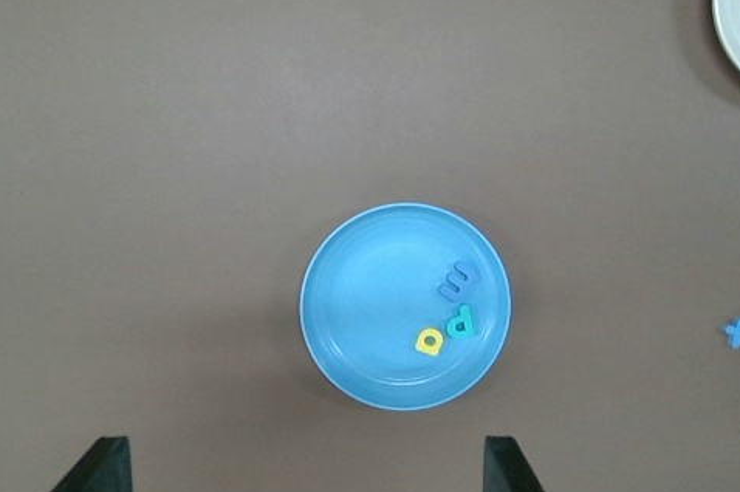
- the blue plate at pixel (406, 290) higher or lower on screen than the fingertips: higher
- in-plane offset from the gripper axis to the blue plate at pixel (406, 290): right 6.7 cm, then down 3.8 cm
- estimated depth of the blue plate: 57.7 cm
